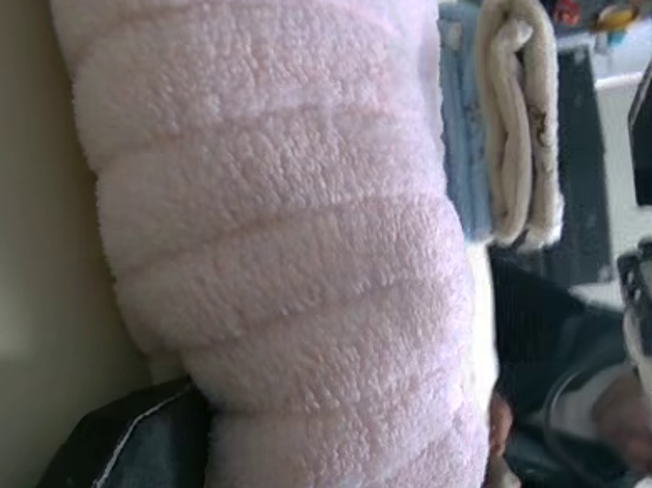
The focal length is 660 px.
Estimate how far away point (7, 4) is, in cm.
7.3
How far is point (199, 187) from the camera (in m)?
0.076
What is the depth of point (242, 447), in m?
0.086
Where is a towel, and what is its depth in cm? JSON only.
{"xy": [255, 75], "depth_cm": 7.8}
